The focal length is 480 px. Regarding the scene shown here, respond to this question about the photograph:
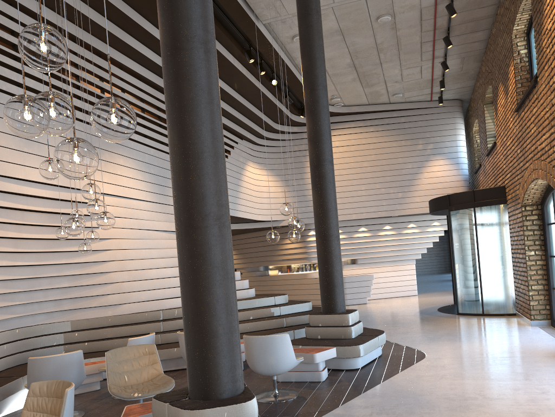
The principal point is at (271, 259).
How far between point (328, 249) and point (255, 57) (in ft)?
18.2

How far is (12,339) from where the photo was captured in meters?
6.84

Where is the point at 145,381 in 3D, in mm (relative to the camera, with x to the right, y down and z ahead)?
(-1390, 1329, 5253)

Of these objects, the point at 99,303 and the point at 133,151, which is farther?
the point at 133,151

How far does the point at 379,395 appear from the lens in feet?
17.3

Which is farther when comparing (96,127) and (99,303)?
(99,303)

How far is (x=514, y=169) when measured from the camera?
9.13m

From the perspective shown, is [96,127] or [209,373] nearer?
[96,127]

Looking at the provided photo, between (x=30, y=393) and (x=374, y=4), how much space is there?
8552 mm

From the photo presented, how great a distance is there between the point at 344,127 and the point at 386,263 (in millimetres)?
4832

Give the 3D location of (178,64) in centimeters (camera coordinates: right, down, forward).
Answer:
(-60, -126, 309)

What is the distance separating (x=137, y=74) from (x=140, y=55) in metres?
0.42

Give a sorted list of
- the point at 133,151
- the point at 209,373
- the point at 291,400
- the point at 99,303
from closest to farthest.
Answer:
the point at 209,373 → the point at 291,400 → the point at 99,303 → the point at 133,151

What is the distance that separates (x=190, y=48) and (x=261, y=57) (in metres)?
8.09

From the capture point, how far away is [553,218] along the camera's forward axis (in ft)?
26.7

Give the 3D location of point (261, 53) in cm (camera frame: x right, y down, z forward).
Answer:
(-23, -447, 1035)

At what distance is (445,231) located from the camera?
3059 cm

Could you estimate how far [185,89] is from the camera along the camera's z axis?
10.1 feet

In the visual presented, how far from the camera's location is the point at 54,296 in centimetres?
731

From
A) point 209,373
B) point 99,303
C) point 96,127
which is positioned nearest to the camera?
point 96,127

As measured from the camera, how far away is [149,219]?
8853 millimetres

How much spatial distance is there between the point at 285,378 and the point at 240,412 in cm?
335

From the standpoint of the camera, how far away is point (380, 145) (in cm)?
1505
